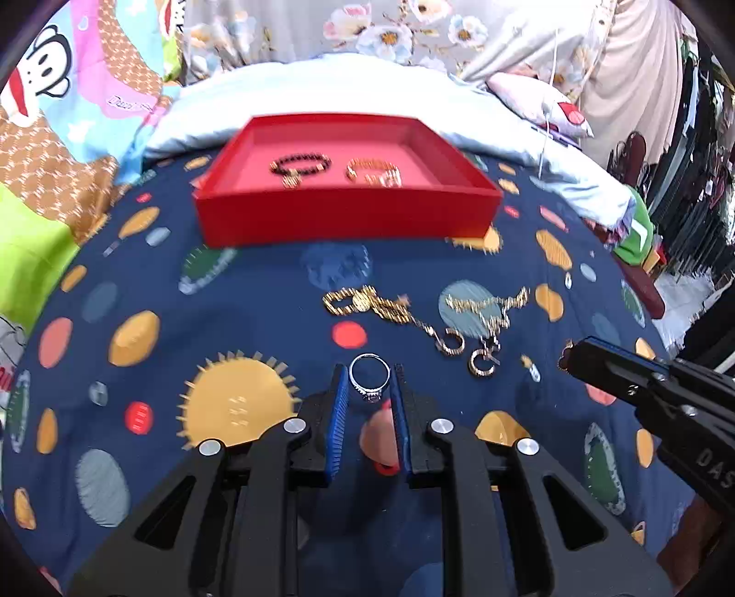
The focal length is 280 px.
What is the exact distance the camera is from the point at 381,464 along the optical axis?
4.64 inches

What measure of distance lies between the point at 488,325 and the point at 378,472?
12.0 centimetres

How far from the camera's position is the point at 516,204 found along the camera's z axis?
0.31m

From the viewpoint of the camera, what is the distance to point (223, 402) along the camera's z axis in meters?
0.13

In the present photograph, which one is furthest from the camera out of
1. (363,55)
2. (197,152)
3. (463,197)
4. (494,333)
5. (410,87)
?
(363,55)

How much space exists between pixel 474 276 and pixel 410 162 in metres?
0.21

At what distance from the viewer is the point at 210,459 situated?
5.9 centimetres

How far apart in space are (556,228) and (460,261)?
0.19m

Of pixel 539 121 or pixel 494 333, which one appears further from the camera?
pixel 539 121

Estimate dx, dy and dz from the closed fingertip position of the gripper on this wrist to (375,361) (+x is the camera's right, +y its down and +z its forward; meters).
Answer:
(0.005, 0.001, 0.026)

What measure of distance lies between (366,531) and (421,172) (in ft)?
1.15

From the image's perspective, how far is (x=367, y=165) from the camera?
31.2 centimetres

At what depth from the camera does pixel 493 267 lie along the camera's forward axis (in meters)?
0.22

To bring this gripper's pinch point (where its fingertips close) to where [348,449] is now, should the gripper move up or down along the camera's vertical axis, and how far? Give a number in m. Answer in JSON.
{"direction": "down", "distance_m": 0.038}

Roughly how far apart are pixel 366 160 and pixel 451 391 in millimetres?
274

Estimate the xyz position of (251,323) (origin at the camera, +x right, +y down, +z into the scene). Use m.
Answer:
(-0.071, 0.016, 0.162)

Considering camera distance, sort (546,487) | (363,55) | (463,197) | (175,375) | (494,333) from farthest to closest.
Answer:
(363,55) > (463,197) > (494,333) > (175,375) > (546,487)

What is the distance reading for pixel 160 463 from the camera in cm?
9.7

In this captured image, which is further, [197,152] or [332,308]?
[197,152]

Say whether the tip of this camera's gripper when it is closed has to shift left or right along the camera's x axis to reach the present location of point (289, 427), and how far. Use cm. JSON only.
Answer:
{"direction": "left", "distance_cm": 2.3}

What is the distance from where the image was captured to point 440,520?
9.9cm

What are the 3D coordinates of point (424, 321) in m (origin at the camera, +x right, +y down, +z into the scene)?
(0.036, 0.015, 0.178)

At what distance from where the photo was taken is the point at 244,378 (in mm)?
139

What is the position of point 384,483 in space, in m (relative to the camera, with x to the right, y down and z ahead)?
(0.008, 0.087, 0.111)

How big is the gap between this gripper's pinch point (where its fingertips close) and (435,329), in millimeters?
63

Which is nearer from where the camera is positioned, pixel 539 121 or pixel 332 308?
pixel 332 308

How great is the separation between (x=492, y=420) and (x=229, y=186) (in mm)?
292
